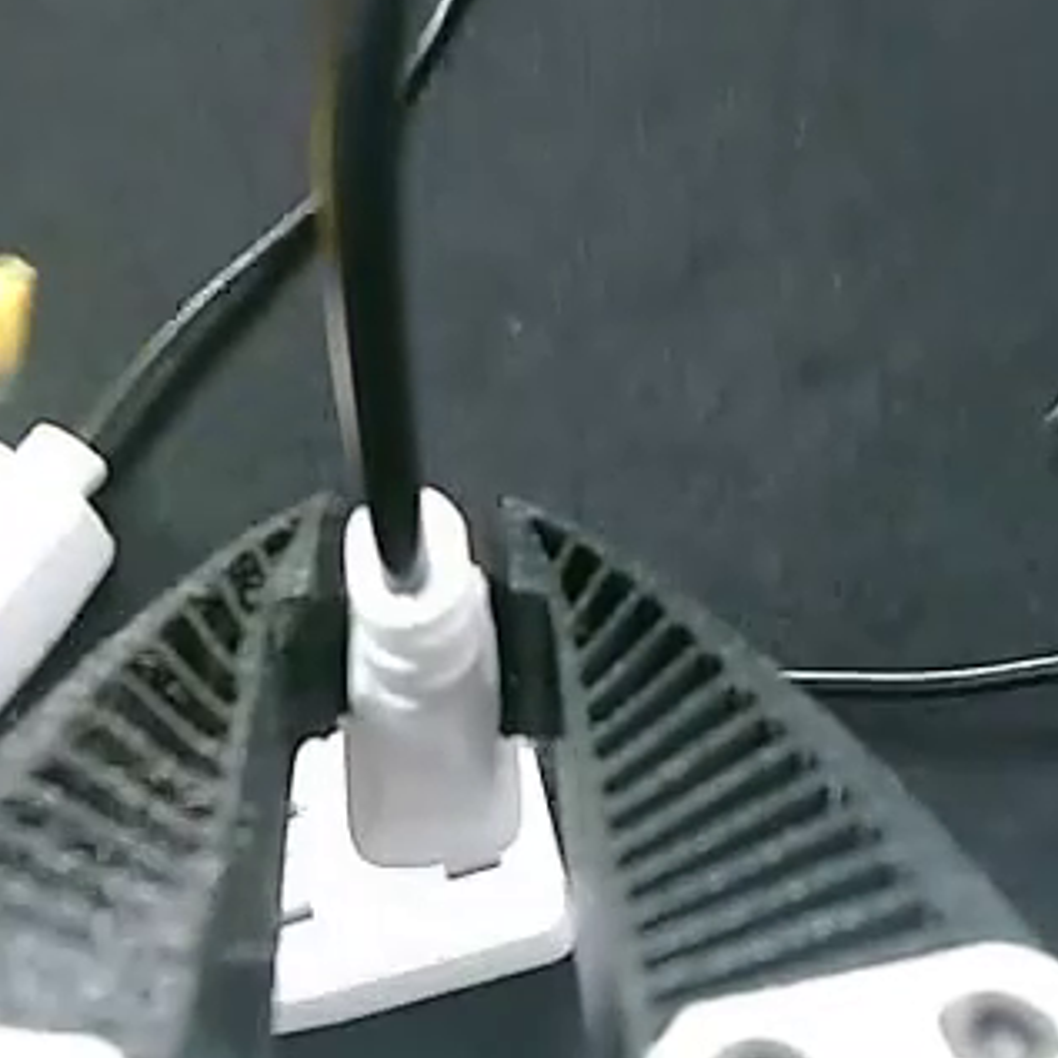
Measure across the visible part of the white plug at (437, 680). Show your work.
Actual size: about 1.2 cm
Edge pixels: (348, 680), (498, 680)
Size in pixels = 498 - 348 = 150 px
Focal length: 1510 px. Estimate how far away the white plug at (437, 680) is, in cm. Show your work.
Distance = focal length * actual size / size in pixels = 1510 * 1.2 / 150 = 12.1 cm
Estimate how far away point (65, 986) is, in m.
0.08
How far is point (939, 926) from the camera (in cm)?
8.3
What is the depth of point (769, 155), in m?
0.25
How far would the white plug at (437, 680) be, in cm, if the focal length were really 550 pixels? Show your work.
Distance = focal length * actual size / size in pixels = 550 * 1.2 / 150 = 4.4 cm
